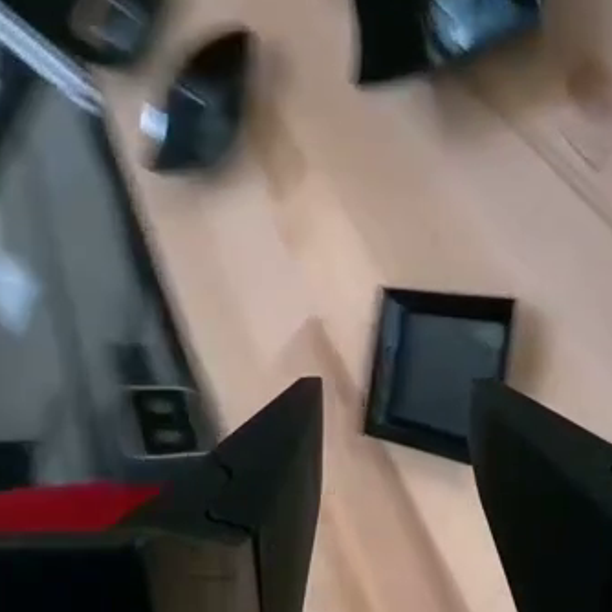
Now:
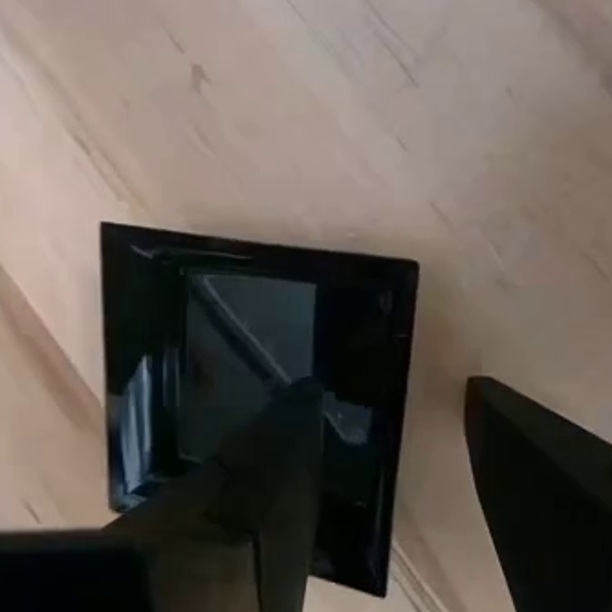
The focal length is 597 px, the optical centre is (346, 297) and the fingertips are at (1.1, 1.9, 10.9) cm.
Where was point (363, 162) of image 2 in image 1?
[502, 263]
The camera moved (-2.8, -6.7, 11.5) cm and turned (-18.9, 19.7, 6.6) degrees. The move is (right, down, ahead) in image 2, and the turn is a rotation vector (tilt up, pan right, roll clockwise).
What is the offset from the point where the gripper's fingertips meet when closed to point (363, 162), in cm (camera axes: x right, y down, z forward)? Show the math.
Same point in image 1: (502, 263)
Lens distortion: small
With the camera's turn undone = (502, 263) rotated by (18.9, -19.7, -6.6) degrees = (279, 49)
Disparity in y = 49 - 162 = -113 px
Pixels from centre = 49 - 297 = -248 px
Depth = (focal length * move down - pixels from centre * move ahead) / disparity = (597 * (-6.7) - (-248) * 11.5) / (-113) = (-3999.9 - (-2852)) / (-113) = -1147.9 / (-113) = 10.2 cm
Right of the camera = (x - centre x) * depth / focal length = (363 - 346) * 10.2 / 597 = 0.3 cm
Down from the camera = (y - centre y) * depth / focal length = (162 - 297) * 10.2 / 597 = -2.3 cm
Offset = (right, down, depth) - fingertips = (0.3, -2.3, 10.2) - (1.1, 1.9, 10.9) = (-0.8, -4.2, -0.7) cm
Between the fingers? no
